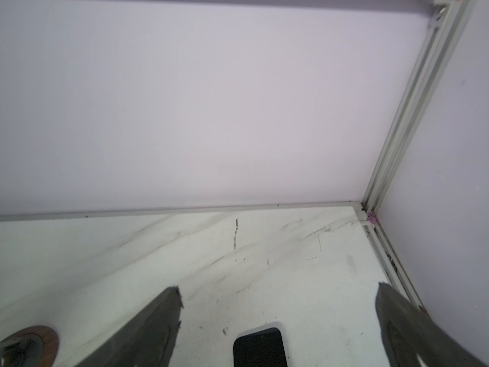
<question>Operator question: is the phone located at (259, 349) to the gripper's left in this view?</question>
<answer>Yes.</answer>
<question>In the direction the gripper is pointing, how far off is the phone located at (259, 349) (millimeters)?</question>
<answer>94 mm or so.</answer>
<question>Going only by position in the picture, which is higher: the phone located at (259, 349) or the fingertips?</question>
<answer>The fingertips are higher in the picture.</answer>
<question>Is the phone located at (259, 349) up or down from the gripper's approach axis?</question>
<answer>Move down.</answer>
